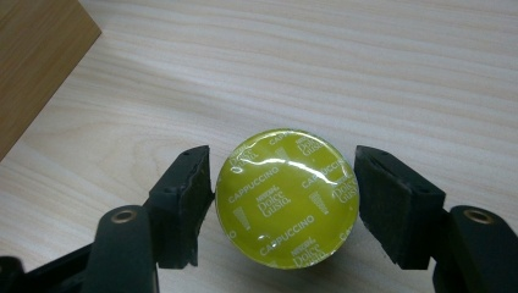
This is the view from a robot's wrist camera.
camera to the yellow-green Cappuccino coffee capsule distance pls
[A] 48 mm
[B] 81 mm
[B] 81 mm
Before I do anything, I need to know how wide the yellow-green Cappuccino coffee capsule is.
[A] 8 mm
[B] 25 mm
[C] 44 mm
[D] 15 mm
[C] 44 mm
